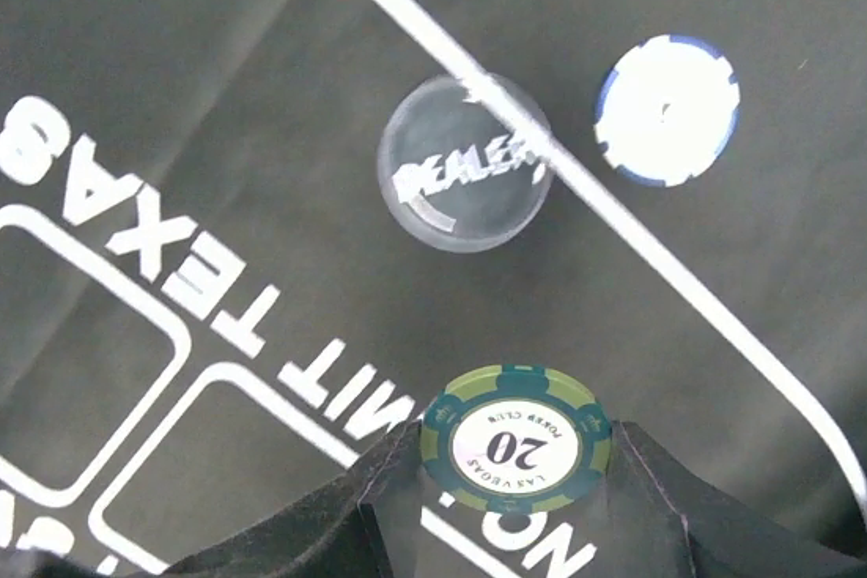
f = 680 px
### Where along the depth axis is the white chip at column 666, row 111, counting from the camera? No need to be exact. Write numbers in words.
One hundred ninety-seven millimetres

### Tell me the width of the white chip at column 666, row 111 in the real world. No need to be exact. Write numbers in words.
Thirty-nine millimetres

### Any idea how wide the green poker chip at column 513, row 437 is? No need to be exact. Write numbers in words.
Thirty-nine millimetres

